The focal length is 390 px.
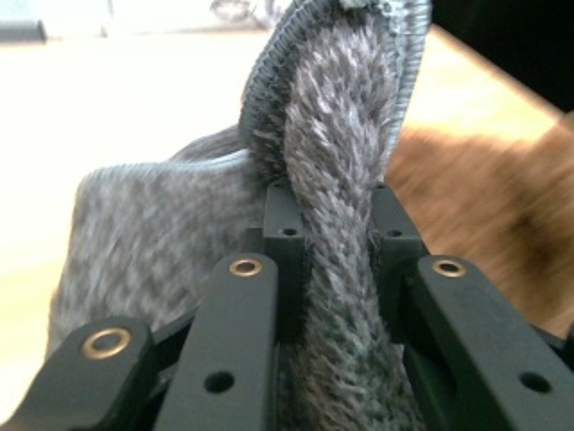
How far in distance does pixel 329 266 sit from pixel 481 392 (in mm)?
39

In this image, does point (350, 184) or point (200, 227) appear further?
point (200, 227)

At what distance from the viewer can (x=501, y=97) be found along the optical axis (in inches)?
19.62

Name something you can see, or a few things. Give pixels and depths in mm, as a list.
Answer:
- garment (338, 180): 87 mm

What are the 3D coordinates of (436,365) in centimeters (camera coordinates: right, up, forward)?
(2.7, -2.7, 6.8)

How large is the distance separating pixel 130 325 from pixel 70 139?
11.64 inches

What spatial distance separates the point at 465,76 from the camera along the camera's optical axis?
20.55 inches

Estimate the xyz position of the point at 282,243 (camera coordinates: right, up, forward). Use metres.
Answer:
(-0.001, -0.006, 0.080)

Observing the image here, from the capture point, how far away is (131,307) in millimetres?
107

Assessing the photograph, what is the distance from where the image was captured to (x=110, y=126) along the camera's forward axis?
1.071 ft

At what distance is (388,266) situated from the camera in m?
0.081

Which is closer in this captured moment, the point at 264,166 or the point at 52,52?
the point at 264,166

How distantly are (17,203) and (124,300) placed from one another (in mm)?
206

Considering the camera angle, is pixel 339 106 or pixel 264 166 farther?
pixel 264 166

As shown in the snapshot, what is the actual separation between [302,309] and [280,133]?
0.050 m

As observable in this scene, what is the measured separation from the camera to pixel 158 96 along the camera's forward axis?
36.7cm

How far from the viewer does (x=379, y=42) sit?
0.091 meters

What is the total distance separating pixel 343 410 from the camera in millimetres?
76
